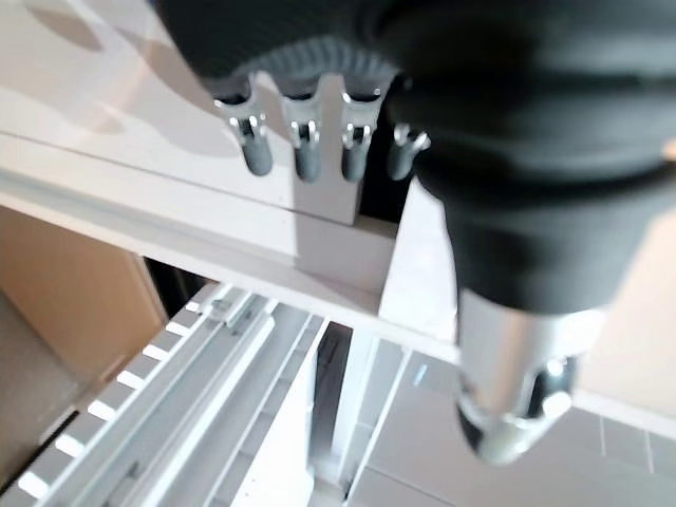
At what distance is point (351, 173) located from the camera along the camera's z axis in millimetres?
200

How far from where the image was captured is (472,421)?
87 mm

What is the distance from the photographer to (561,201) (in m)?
0.051

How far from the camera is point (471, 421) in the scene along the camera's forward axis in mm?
88

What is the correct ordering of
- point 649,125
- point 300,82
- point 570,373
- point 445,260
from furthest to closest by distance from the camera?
point 445,260
point 300,82
point 570,373
point 649,125

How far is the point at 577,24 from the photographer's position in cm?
4.0

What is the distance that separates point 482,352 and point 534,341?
0.46 inches

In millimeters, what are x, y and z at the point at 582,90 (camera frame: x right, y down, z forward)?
(31, -24, 43)

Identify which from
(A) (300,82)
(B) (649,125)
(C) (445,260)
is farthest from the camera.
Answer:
(C) (445,260)

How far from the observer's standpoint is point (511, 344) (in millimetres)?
68

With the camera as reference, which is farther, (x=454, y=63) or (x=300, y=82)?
(x=300, y=82)

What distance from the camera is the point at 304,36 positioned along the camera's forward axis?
0.064 m

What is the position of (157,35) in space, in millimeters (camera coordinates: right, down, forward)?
(-127, -161, 224)

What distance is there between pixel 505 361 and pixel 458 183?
0.039 m

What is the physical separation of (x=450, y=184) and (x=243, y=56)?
0.055 meters

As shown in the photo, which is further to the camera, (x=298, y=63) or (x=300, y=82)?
(x=300, y=82)

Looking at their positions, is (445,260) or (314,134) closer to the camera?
(314,134)

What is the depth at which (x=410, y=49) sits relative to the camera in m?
0.053

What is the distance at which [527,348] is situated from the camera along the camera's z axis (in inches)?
2.63

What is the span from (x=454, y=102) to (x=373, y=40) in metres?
0.021

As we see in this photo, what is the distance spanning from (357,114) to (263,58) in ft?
0.310

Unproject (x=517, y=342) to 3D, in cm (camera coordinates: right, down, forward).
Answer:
(3.5, 1.4, 6.7)

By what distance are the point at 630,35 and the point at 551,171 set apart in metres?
0.018
